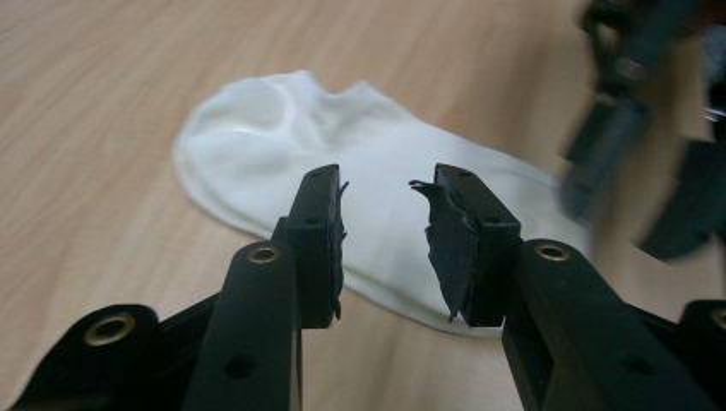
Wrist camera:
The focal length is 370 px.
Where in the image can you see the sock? <283, 129>
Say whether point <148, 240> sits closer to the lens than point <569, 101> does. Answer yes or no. yes
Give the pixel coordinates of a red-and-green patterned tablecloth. not in view
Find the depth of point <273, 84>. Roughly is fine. 20 cm
